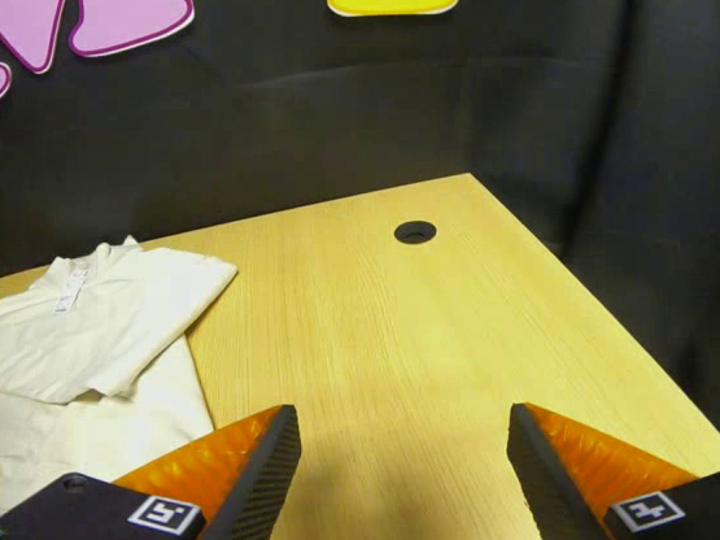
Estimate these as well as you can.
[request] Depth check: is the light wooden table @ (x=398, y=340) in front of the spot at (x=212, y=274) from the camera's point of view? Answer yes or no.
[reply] yes
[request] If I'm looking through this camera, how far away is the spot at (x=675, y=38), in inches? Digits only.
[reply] 15.6
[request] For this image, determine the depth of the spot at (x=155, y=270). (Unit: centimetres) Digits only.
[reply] 51.0
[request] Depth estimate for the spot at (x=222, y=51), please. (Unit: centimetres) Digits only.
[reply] 41.1
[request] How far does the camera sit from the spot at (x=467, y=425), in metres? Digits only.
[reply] 0.312
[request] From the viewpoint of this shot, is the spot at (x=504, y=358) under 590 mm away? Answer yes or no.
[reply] yes
